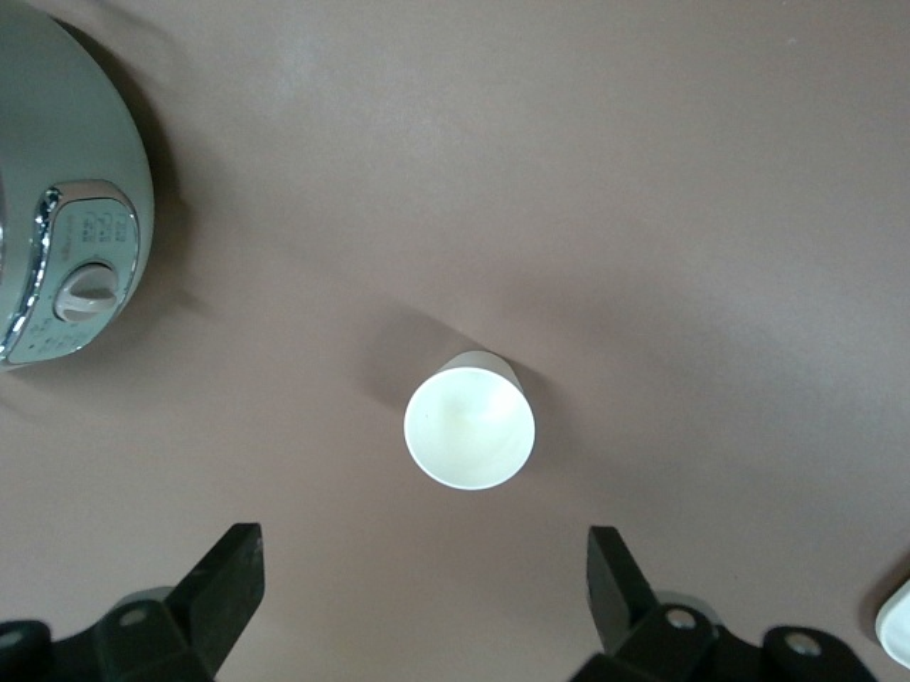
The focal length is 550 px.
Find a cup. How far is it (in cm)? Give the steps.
Location: (485, 453)
Edges: (411, 454), (524, 397)
Size in the image = √((524 − 411)² + (454 − 397)²) = 127 px
Real size ≈ 7.5 cm
Distance from the camera = focal length × real size / size in the image = 550 × 7.5 / 127 = 32.5 cm
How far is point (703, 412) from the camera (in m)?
0.39
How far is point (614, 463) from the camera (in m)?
0.41
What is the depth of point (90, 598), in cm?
49.0
